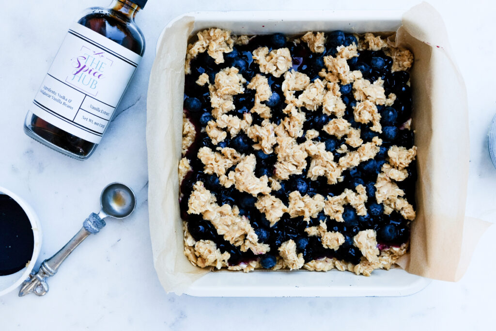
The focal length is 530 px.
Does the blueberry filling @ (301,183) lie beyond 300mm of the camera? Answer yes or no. yes
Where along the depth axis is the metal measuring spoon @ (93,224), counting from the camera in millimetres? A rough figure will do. 447mm
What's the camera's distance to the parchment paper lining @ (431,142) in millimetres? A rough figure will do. 403mm
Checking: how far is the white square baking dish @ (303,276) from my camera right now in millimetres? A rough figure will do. 423mm
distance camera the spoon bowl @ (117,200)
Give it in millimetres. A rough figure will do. 450mm
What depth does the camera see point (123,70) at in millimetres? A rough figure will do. 409mm
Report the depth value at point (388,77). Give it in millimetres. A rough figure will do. 427mm
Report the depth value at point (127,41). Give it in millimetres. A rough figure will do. 412mm
